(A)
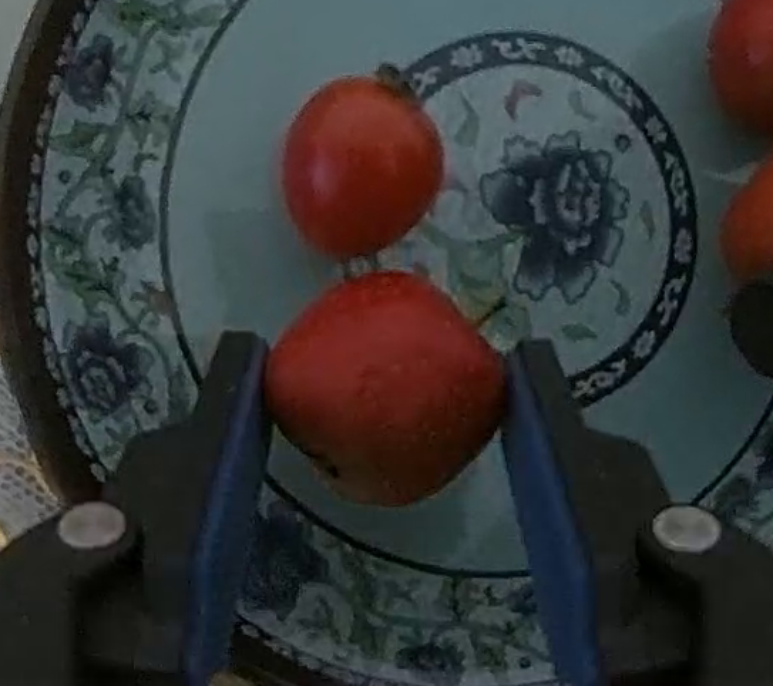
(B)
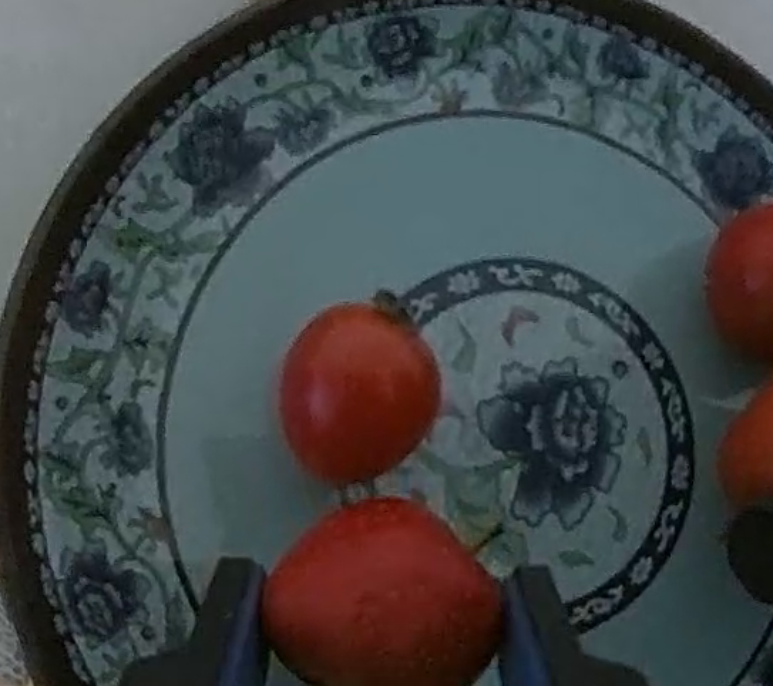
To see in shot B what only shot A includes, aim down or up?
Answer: Down
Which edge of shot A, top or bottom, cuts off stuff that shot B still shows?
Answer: Top
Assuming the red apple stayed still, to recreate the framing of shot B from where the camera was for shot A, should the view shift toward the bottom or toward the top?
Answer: Toward the top
